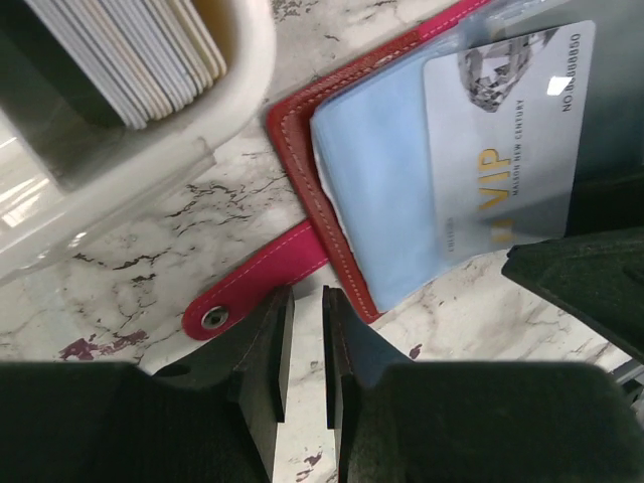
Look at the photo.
range to the pink strap at [294, 256] from gripper tips: 1.7 cm
